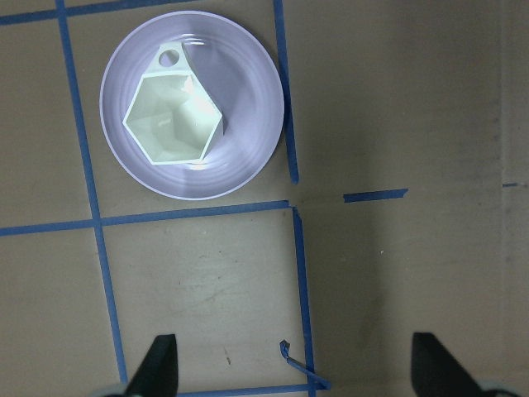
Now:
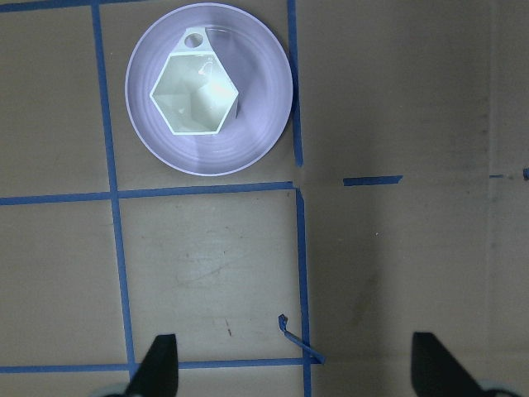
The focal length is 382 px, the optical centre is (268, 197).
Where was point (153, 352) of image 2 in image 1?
on the gripper
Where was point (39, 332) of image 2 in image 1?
[28, 368]
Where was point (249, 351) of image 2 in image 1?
[250, 379]
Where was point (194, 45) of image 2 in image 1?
[170, 62]
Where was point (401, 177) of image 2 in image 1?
[406, 190]
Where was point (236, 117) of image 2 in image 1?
[224, 134]
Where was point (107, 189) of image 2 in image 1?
[90, 217]
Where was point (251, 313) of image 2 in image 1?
[251, 341]
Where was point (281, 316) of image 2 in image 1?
[282, 342]
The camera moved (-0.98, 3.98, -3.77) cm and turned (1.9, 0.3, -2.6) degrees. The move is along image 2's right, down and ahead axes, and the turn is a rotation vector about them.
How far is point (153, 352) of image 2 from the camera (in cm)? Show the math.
Match in image 1: it moves with the camera, so can't triangulate
Depth by eye ≈ 12.9 cm
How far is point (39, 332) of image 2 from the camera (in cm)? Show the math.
Match in image 1: (28, 368)
Lens distortion: small
Corrected for the turn = (28, 368) rotated by (-1.9, -0.3, 2.6) degrees = (14, 373)
Disparity in y = 373 - 332 = 41 px
Pixels from centre = 373 - 197 = 176 px
Depth = (focal length · move down - pixels from centre · move ahead) / disparity = (382 · 3.98 - 176 · (-3.77)) / 41 = (1520.36 - (-663.52)) / 41 = 2183.88 / 41 = 53.3 cm
